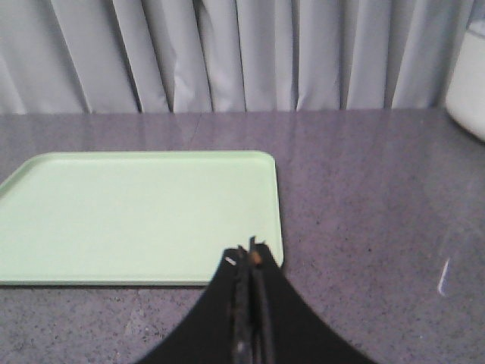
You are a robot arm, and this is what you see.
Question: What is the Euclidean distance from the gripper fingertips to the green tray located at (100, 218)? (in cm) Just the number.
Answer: 38.1

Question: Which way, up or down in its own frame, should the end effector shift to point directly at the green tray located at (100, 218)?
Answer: down

